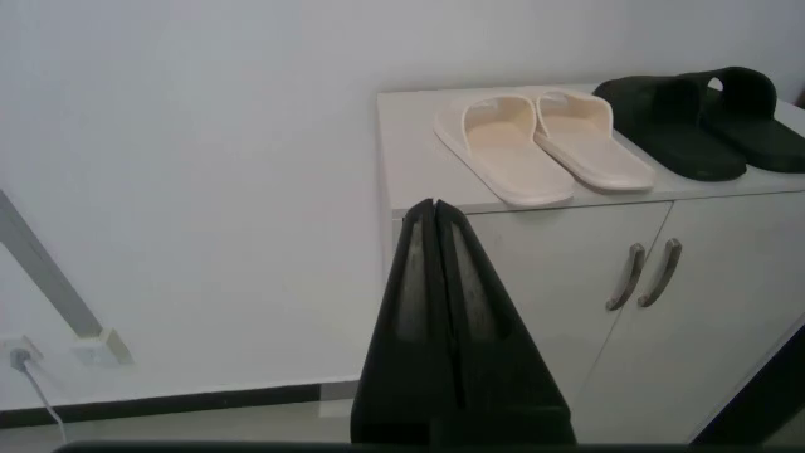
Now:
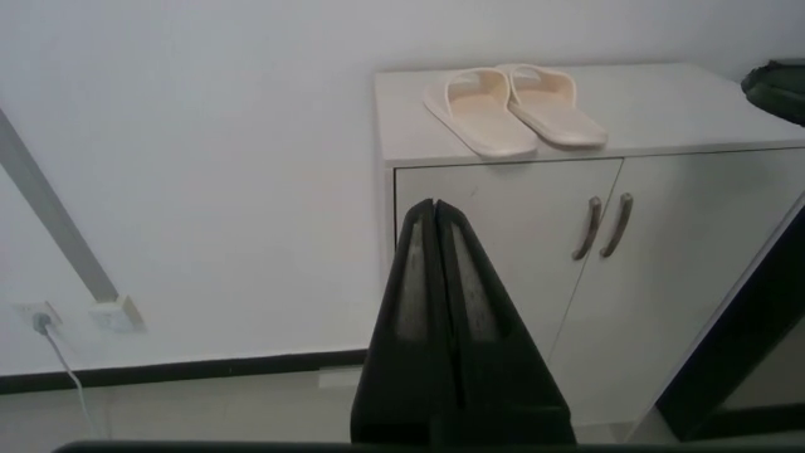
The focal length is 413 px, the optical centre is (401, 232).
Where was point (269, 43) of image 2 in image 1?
[260, 60]
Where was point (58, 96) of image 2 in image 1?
[24, 120]
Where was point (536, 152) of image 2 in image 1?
[572, 198]
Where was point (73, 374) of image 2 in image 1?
[52, 409]
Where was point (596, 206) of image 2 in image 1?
[638, 253]
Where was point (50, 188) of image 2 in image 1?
[21, 219]
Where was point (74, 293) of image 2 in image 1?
[53, 328]
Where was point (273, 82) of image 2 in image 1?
[265, 103]
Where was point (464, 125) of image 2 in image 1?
[485, 163]
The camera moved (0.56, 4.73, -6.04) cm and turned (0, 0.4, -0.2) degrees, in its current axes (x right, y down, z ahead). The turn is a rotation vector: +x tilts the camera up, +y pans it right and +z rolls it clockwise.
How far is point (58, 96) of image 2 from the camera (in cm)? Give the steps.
In image 1: (24, 120)
Lens distortion: small
With the camera's turn undone = (24, 120) rotated by (0, -0.4, 0.2) degrees = (19, 118)
Shift in x = 19 − 58 = -39 px
Pixels from centre = 19 − 401 = -382 px
Depth = (focal length × move right − pixels from centre × move ahead) / shift = (413 × 0.56 − (-382) × (-6.04)) / (-39) = (231.28 − 2307.28) / (-39) = -2076 / (-39) = 53.2 cm
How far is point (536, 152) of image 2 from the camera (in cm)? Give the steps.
In image 1: (572, 198)
Lens distortion: small
With the camera's turn undone = (572, 198) rotated by (0, -0.4, 0.2) degrees = (569, 199)
Shift in y = 199 − 152 = 47 px
Pixels from centre = 199 − 232 = -33 px
Depth = (focal length × move down − pixels from centre × move ahead) / shift = (413 × 4.73 − (-33) × (-6.04)) / 47 = (1953.49 − 199.32) / 47 = 1754.17 / 47 = 37.3 cm
